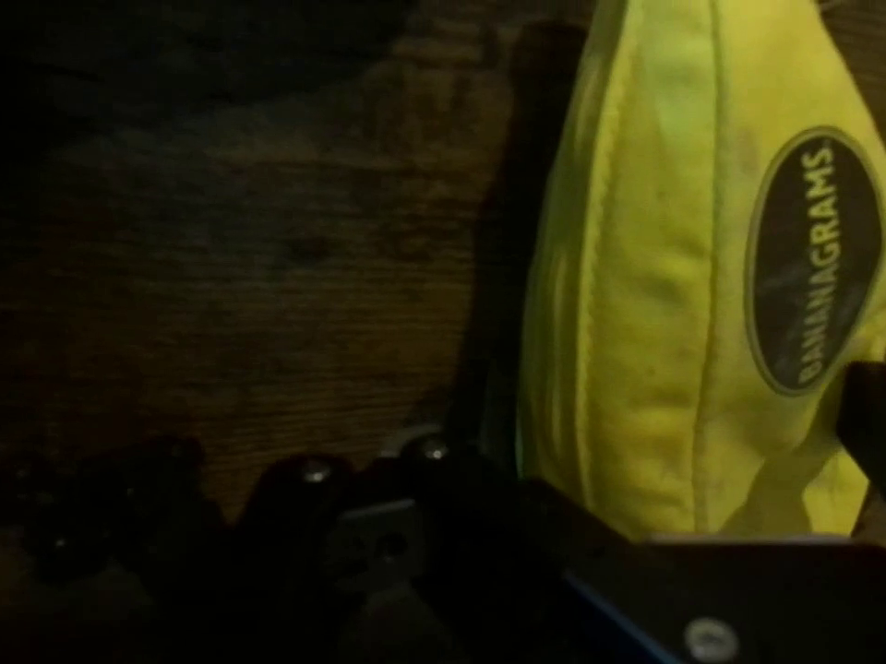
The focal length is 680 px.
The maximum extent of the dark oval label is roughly 5.1 centimetres.
